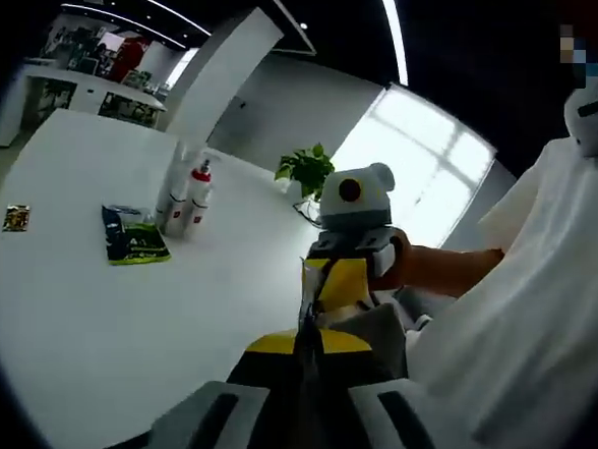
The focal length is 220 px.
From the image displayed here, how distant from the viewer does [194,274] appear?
331mm

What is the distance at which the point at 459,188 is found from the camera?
2.03 meters

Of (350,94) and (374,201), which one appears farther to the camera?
(350,94)

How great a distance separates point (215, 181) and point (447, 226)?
245.8cm

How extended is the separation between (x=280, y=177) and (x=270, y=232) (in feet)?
2.49

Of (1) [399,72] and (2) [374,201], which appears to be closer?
(2) [374,201]

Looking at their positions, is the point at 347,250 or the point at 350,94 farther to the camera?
the point at 350,94

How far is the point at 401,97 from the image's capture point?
2.31 m

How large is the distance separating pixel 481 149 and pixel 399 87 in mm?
1399

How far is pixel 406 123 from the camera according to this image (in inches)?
90.42

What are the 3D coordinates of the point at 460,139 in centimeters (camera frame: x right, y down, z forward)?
(203.1, -109.9, 200.8)

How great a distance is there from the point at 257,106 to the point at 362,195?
3528 mm

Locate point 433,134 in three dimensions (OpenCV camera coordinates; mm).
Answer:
(1684, -1149, 2155)

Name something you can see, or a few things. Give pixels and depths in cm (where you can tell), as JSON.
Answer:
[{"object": "green pouch", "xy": [131, 240], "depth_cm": 27.9}, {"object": "table", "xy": [93, 279]}, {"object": "thin sachet", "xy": [308, 299]}]

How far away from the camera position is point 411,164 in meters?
2.28

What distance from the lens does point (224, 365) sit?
22.1cm

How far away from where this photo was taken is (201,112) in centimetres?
239.2

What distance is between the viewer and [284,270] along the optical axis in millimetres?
536
